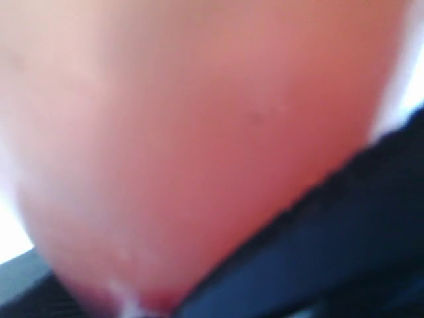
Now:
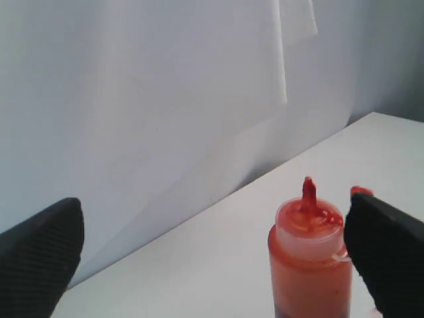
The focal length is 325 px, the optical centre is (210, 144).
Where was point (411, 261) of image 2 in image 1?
on the gripper
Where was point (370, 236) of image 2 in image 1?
on the gripper
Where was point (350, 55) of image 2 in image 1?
out of view
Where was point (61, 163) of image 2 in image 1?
out of view
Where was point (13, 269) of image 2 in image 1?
on the gripper
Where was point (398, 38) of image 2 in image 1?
out of view
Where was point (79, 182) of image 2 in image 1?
out of view
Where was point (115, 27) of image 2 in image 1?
out of view
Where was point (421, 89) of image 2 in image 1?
out of view
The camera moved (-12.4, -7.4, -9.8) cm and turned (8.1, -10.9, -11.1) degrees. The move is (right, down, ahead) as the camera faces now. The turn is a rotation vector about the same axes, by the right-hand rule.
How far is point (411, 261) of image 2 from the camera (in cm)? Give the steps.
In image 1: it moves with the camera, so can't triangulate
Depth ≈ 7.9 cm
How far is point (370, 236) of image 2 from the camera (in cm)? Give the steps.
In image 1: it moves with the camera, so can't triangulate
Depth ≈ 9.2 cm
